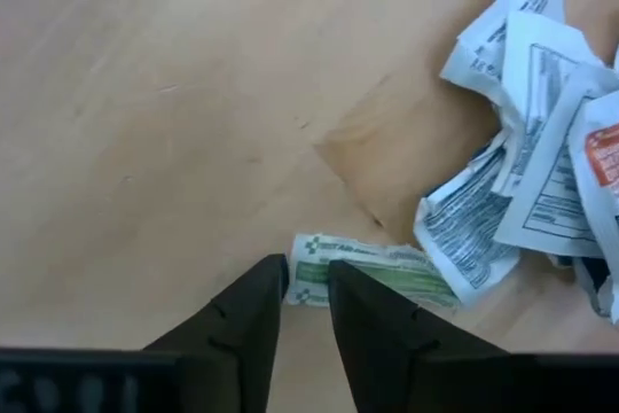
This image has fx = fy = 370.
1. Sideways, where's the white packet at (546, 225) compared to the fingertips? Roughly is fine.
0.06 metres to the right
